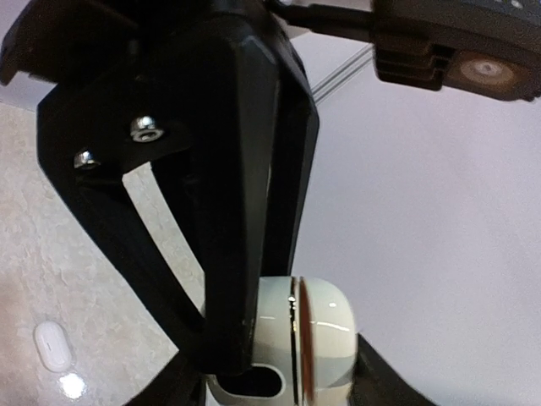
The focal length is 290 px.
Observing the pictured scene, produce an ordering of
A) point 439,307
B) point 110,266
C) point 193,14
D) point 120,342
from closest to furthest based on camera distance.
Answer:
1. point 193,14
2. point 120,342
3. point 110,266
4. point 439,307

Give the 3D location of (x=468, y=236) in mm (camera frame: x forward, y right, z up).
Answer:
(429, 351, -62)

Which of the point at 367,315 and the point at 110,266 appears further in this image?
the point at 367,315

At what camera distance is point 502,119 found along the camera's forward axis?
410 mm

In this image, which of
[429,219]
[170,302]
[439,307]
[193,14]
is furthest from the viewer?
[429,219]

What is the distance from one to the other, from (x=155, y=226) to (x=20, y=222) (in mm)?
252

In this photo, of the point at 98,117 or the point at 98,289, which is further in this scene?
the point at 98,289

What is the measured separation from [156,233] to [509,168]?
661 mm

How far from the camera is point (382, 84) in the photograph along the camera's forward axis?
0.595 m

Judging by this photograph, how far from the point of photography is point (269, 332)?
0.224 feet

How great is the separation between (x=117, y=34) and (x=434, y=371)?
23.68 inches

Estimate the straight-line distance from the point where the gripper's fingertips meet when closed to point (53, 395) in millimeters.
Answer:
350

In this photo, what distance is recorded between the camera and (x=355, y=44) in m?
0.595

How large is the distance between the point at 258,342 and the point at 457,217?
1.678ft

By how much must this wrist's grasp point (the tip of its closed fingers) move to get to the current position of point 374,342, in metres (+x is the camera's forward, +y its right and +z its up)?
(0.406, 0.201, -0.226)

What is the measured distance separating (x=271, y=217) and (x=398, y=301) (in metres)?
0.502

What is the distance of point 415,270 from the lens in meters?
0.482

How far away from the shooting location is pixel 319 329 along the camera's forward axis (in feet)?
0.222

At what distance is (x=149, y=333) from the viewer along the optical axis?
383mm

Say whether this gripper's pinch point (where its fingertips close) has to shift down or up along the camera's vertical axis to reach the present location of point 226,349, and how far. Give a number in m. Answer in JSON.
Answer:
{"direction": "up", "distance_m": 0.017}

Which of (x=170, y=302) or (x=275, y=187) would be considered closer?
(x=170, y=302)

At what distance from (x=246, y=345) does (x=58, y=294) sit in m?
0.387

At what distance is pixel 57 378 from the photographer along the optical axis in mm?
242

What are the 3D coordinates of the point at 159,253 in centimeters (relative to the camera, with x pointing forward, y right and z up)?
(7.2, -3.0, -1.4)

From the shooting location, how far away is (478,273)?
15.89 inches

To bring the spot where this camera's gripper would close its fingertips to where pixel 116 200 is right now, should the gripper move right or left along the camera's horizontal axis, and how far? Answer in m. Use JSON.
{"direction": "left", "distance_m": 0.042}

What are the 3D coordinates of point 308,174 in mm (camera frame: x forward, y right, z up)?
(92, 12, 9)
